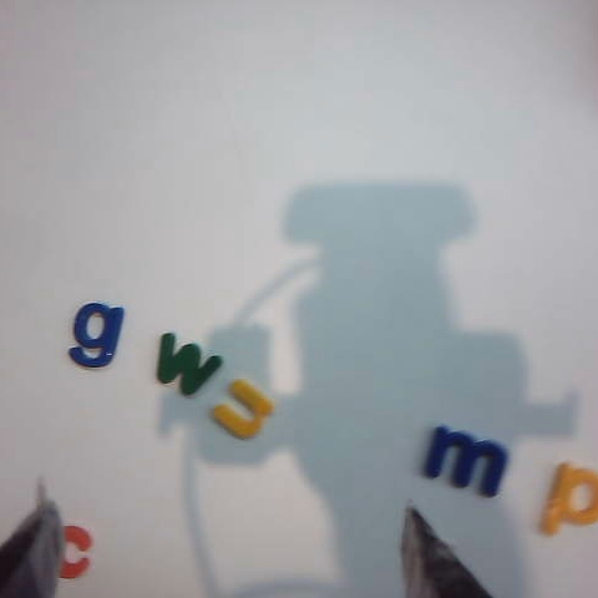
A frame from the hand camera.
How far should I advance the hand so its fingertips are level with the green zigzag letter?
That'd be 15.7 centimeters.
The green zigzag letter, relative to the gripper: left side or right side?
Left for the green zigzag letter.
